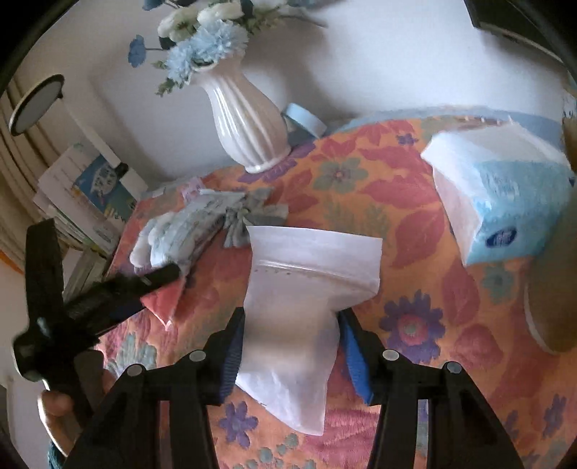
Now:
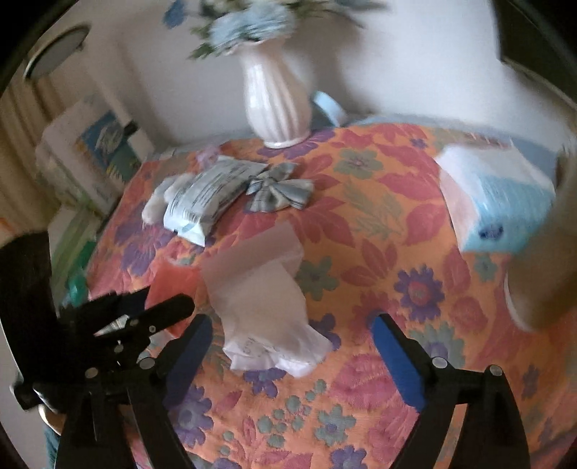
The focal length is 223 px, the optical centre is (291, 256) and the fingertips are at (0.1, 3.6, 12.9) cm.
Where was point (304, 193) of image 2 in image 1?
[277, 221]
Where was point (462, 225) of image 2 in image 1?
[464, 232]
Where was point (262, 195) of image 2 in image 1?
[234, 229]
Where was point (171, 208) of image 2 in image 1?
[153, 251]
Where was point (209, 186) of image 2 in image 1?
[185, 225]
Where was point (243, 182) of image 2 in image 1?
[220, 216]
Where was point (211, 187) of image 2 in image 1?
[186, 227]
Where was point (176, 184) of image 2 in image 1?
[158, 225]
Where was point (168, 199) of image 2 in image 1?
[151, 242]
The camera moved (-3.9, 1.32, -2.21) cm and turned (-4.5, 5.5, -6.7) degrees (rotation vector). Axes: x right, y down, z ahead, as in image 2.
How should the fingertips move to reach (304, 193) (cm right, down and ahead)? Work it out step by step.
In image 1: (277, 221)
Lens distortion: small
Corrected for the turn = (277, 221) rotated by (4.5, -5.5, 6.7) degrees = (260, 200)
Disparity in x = 260 − 304 = -44 px
Pixels from centre = 260 − 291 = -31 px
Depth = (focal length × move right − pixels from centre × move ahead) / disparity = (223 × (-3.9) − (-31) × (-2.21)) / (-44) = (-869.7 − 68.51) / (-44) = -938.21 / (-44) = 21.3 cm
Right of the camera ≈ 1.3 cm
Down from the camera ≈ -6.2 cm
Offset = (right, down, depth) − fingertips = (1.3, -6.2, 21.3) − (0.1, 3.6, 12.9) = (1.2, -9.8, 8.4) cm
If I closed now, would that point be between the fingertips? no
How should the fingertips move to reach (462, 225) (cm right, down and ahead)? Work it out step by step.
In image 1: (464, 232)
Lens distortion: too large to triangulate
Depth by eye ≈ 13.5 cm
Right of the camera ≈ 13.4 cm
Down from the camera ≈ -2.4 cm
Offset = (right, down, depth) − fingertips = (13.4, -2.4, 13.5) − (0.1, 3.6, 12.9) = (13.3, -6.0, 0.6) cm
If I closed now, would that point be between the fingertips? no
